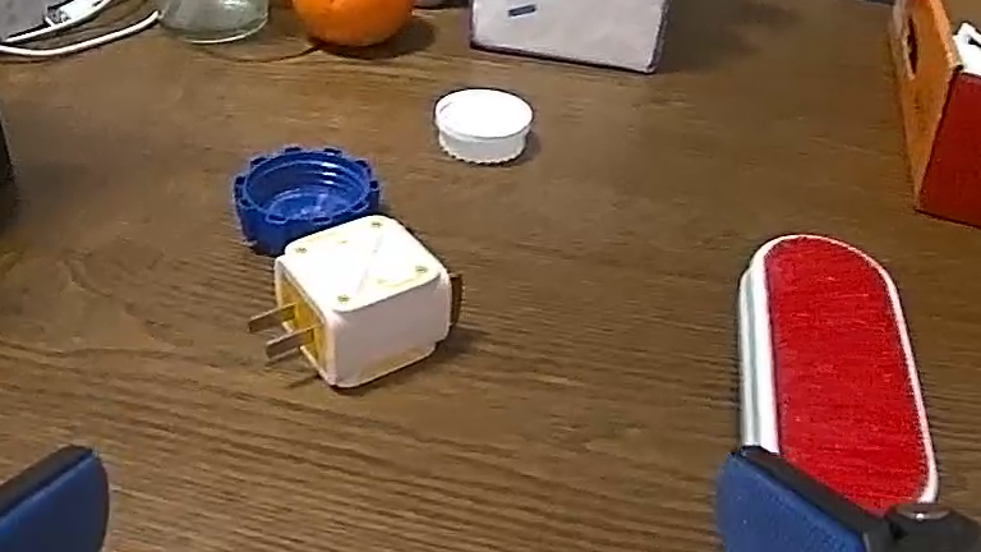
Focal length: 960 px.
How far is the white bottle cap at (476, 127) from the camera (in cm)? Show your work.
Actual size ≈ 4.1 cm
Opposite edges: (437, 127), (530, 127)
Size in pixels = 530 - 437 = 93 px
Distance from the camera = focal length × actual size / size in pixels = 960 × 4.1 / 93 = 42.3 cm
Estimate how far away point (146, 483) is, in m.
0.268
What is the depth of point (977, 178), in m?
0.375
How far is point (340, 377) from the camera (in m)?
0.297
